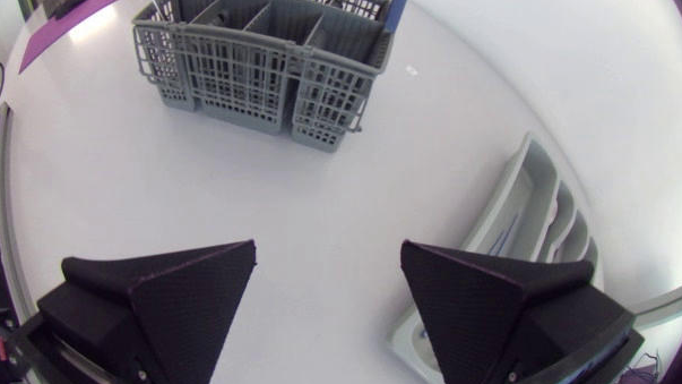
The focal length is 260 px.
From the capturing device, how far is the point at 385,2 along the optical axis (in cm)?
21.9

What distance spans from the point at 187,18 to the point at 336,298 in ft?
1.033

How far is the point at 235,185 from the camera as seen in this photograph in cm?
22.3

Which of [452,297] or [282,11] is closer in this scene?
[452,297]

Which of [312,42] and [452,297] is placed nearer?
[452,297]

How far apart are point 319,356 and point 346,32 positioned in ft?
0.934

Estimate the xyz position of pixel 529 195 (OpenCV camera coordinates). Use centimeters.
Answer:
(29.8, 0.9, 32.6)

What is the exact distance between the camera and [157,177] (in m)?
0.203

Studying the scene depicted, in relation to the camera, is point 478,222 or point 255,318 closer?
point 255,318

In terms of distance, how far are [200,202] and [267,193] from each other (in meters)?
0.063

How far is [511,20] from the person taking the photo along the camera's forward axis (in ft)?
1.215

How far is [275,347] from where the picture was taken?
18.1 cm

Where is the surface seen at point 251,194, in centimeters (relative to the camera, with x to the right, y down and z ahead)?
(-8.1, 0.2, 22.5)

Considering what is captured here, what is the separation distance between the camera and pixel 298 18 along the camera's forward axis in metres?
0.193

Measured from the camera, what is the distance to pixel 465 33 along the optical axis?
0.472 m

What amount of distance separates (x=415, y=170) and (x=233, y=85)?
0.688 ft

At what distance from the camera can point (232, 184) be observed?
22.3 centimetres
